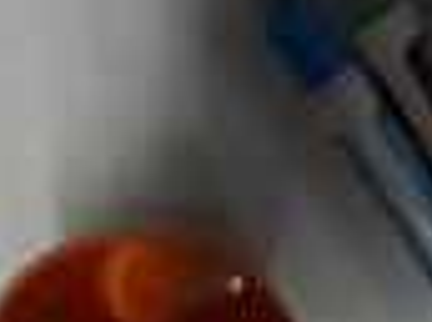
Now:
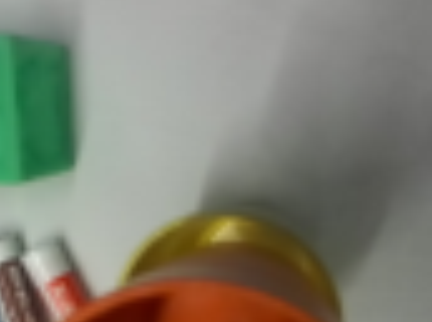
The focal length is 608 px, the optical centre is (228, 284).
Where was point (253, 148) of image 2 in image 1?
out of view
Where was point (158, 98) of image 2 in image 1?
out of view
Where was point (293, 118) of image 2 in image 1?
out of view
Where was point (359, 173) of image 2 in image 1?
out of view
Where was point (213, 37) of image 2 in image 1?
out of view
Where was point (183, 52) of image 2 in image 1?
out of view
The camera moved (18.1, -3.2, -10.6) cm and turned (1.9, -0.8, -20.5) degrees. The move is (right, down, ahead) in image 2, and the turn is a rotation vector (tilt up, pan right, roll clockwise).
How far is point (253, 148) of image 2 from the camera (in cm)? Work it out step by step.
Match in image 1: out of view, so can't triangulate
Depth by eye ≈ 26.9 cm
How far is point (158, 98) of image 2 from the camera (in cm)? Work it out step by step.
Match in image 1: out of view, so can't triangulate
Depth by eye ≈ 27.0 cm
